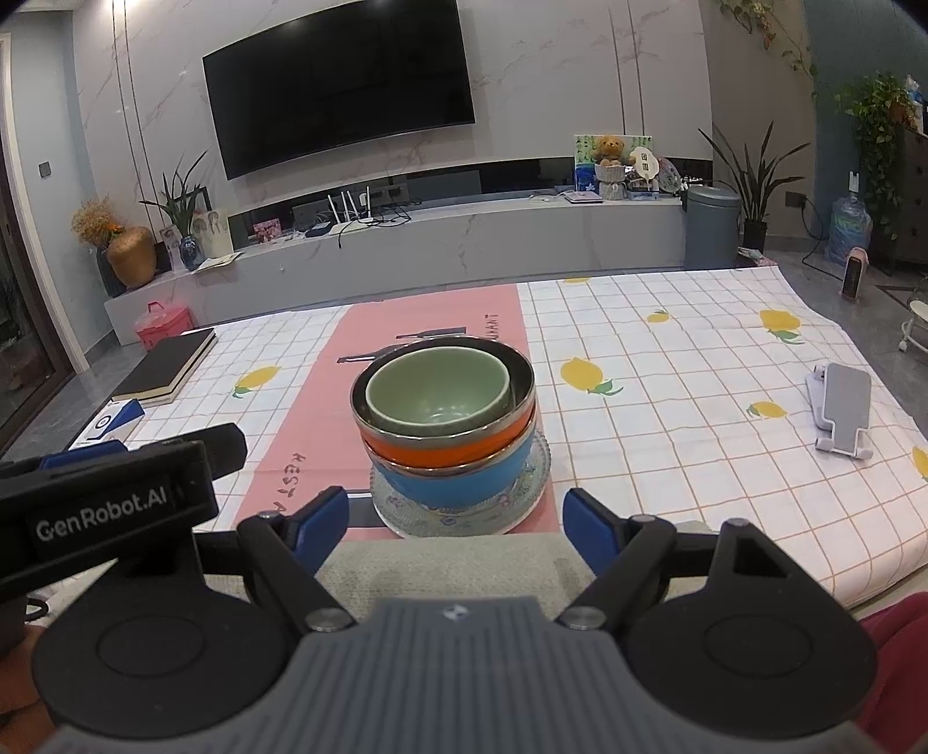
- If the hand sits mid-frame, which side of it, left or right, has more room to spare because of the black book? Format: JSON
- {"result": "right"}
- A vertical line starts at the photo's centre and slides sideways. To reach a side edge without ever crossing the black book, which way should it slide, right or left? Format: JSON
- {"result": "right"}
